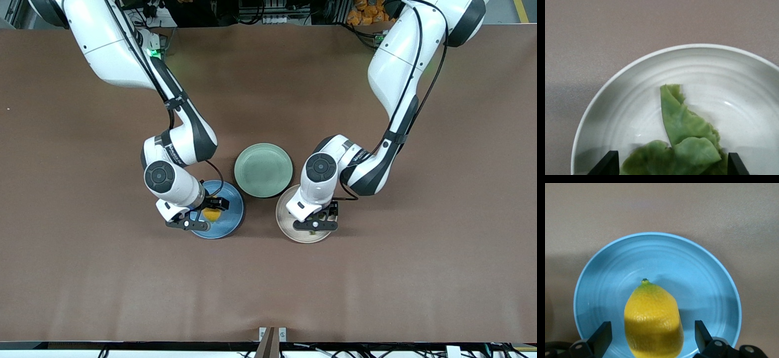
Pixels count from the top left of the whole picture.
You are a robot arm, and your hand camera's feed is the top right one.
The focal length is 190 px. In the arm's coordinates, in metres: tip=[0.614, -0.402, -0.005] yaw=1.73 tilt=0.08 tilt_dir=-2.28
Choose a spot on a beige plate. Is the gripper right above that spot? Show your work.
Beige plate: pixel (760, 84)
Where the gripper would land: (673, 161)
Error right in the picture ≈ 0.070 m
Error up in the picture ≈ 0.067 m
Picture right, in the arm's axes = (cos(yaw), sin(yaw)) = (cos(1.73), sin(1.73)) = (-0.159, 0.987)
Picture up, in the arm's axes = (-sin(yaw), cos(yaw)) = (-0.987, -0.159)
Move = error right × picture right + error up × picture up = 0.070 × (-0.159, 0.987) + 0.067 × (-0.987, -0.159) = (-0.077, 0.058) m
Target = tip + move = (0.614, -0.402) + (-0.077, 0.058) = (0.537, -0.344) m
Distance to move = √((-0.077)² + 0.058²) = 0.096 m
Lined up (within 0.02 m)? 0.096 ≥ 0.02, so no
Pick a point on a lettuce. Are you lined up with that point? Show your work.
Lettuce: pixel (679, 166)
Where the gripper would land: (673, 161)
Error right in the picture ≈ 0.008 m
Error up in the picture ≈ 0.004 m
Picture right, in the arm's axes = (cos(yaw), sin(yaw)) = (cos(1.73), sin(1.73)) = (-0.159, 0.987)
Picture up, in the arm's axes = (-sin(yaw), cos(yaw)) = (-0.987, -0.159)
Move = error right × picture right + error up × picture up = 0.008 × (-0.159, 0.987) + 0.004 × (-0.987, -0.159) = (-0.005, 0.007) m
Target = tip + move = (0.614, -0.402) + (-0.005, 0.007) = (0.609, -0.395) m
Distance to move = √((-0.005)² + 0.007²) = 0.009 m
Lined up (within 0.02 m)? 0.009 < 0.02, so yes
